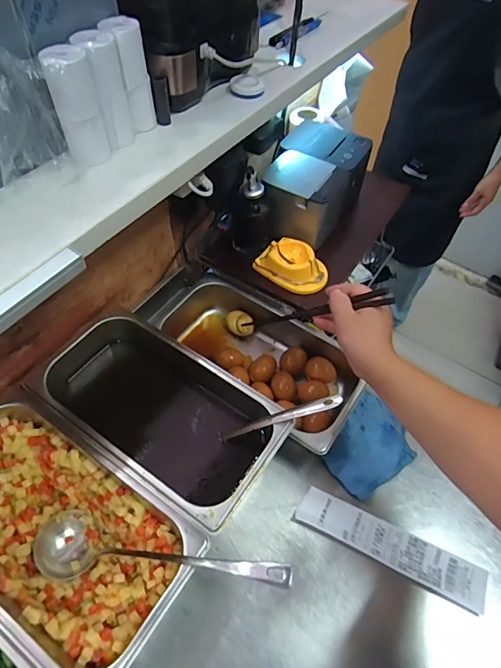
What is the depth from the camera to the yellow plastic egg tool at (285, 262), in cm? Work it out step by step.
Edges: (266, 248), (324, 287)
Real size across the view ≈ 11.3 cm
Apparent size = sqrt((324 - 266)^2 + (287 - 248)^2) = 70 px
Focal length ≈ 420 px
Distance = focal length * real size / apparent size = 420 * 11.3 / 70 = 67.8 cm
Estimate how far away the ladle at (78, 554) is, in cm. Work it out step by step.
Edges: (33, 559), (291, 568)
Real size across the view ≈ 27.9 cm
Apparent size = sqrt((291 - 33)^2 + (568 - 559)^2) = 258 px
Distance = focal length * real size / apparent size = 420 * 27.9 / 258 = 45.4 cm
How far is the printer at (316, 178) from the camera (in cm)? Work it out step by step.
Edges: (329, 124), (295, 239)
Real size across the view ≈ 21.1 cm
Apparent size = sqrt((329 - 295)^2 + (239 - 124)^2) = 120 px
Distance = focal length * real size / apparent size = 420 * 21.1 / 120 = 73.8 cm
